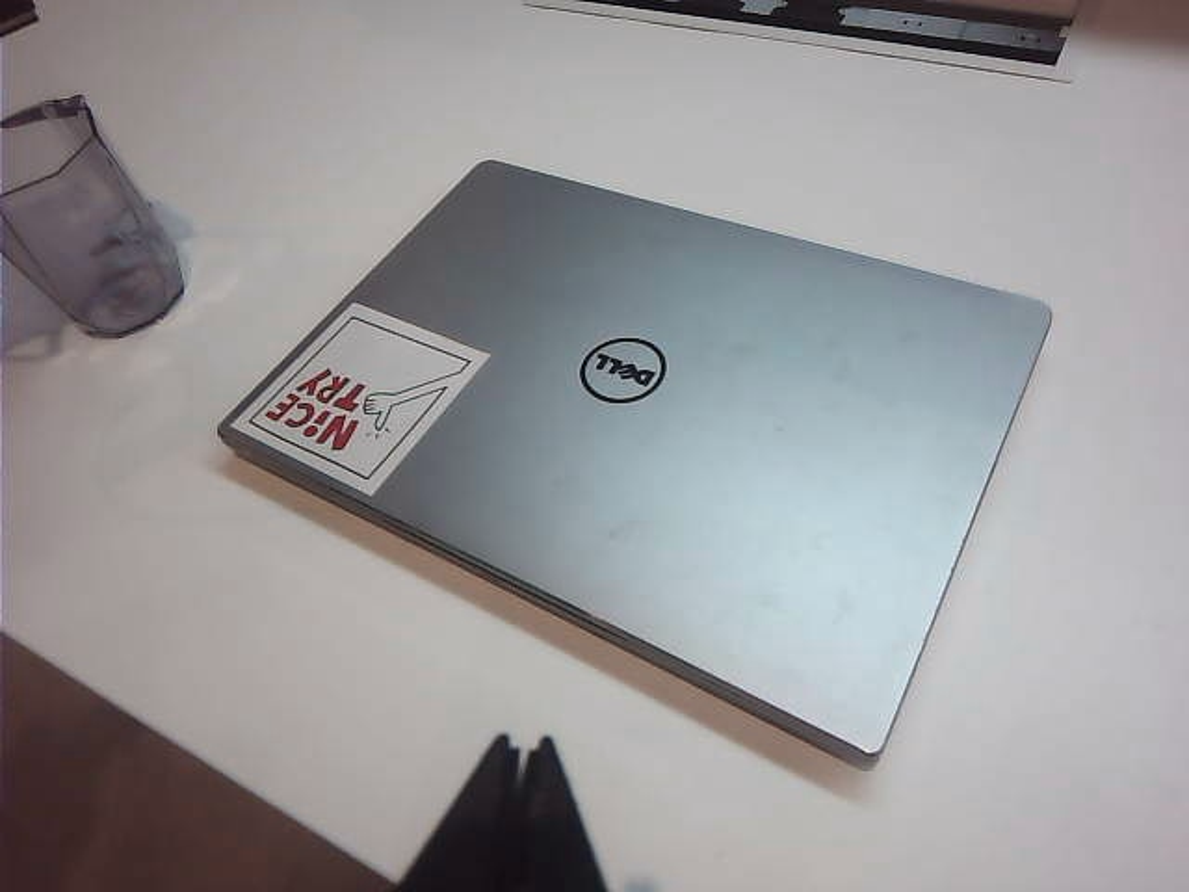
A grasp on the white-and-red sticker requires a jaw opening of about 8.9 centimetres.
The silver laptop lies at roughly 36.5 centimetres from the camera.
For the silver laptop, the width is 32.0 centimetres.
The white-and-red sticker sits 40.3 centimetres from the camera.
